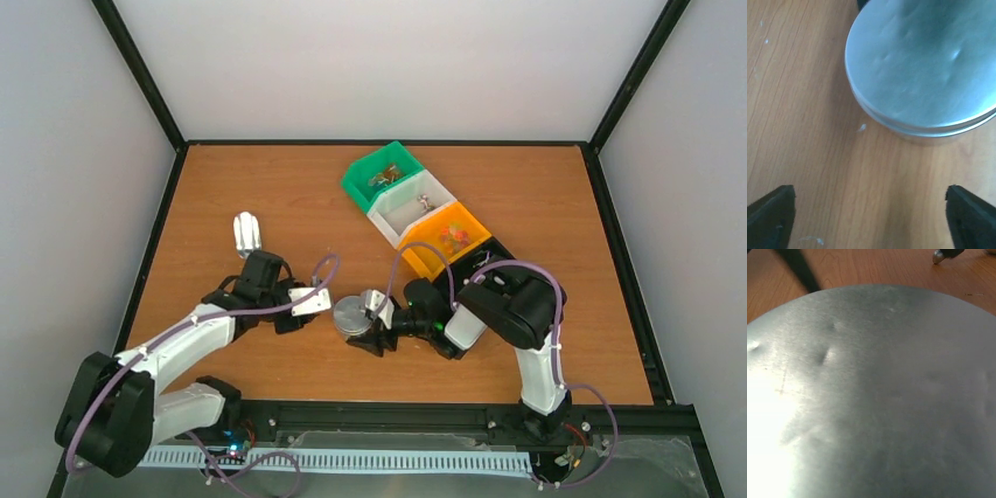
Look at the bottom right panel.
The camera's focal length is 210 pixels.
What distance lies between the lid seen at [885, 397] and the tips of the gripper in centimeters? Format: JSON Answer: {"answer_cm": 6.0}
